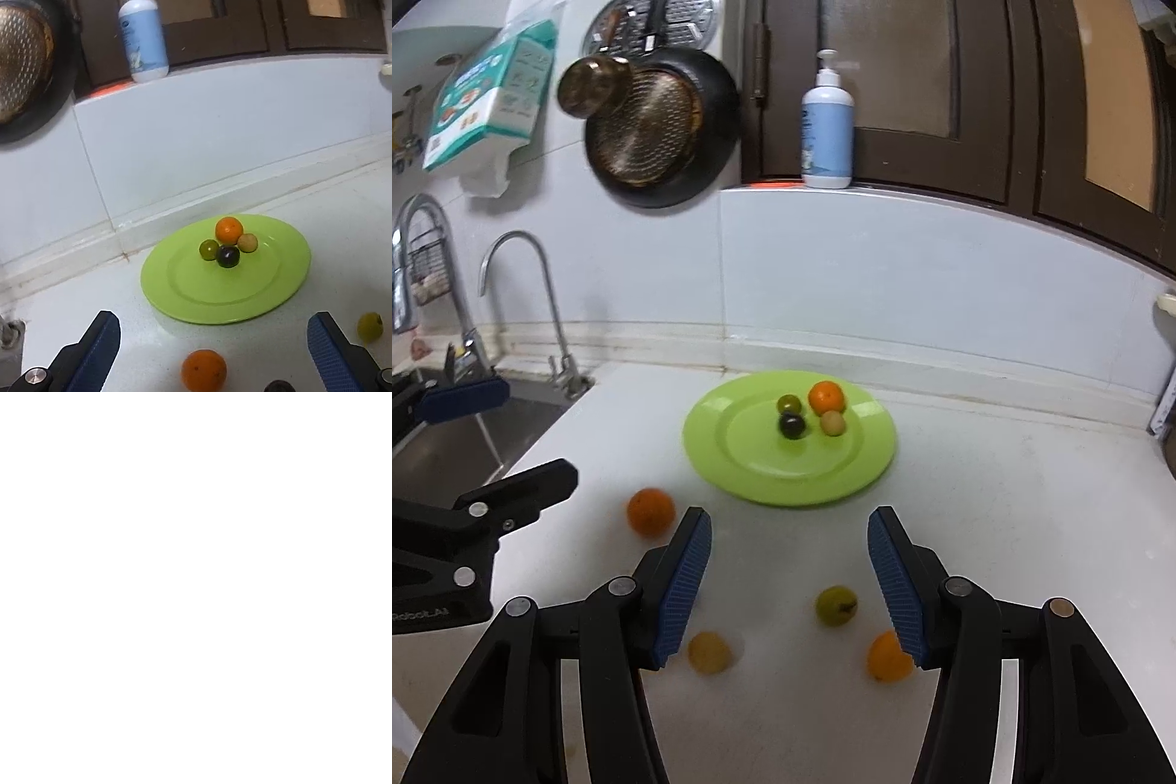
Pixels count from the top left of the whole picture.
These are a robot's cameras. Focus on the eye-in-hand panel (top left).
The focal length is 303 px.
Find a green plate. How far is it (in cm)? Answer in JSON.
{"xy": [269, 291], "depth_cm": 32.6}
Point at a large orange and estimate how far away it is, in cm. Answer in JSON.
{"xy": [203, 371], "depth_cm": 23.5}
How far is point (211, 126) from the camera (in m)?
0.45
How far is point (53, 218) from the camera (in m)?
0.41
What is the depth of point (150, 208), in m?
0.47
